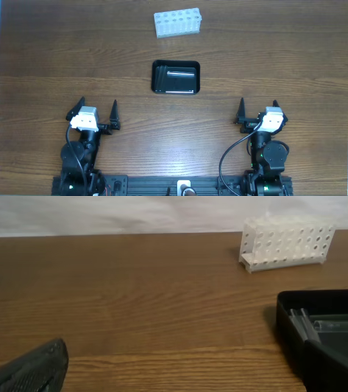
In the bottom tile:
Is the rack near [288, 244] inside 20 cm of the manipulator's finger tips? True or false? False.
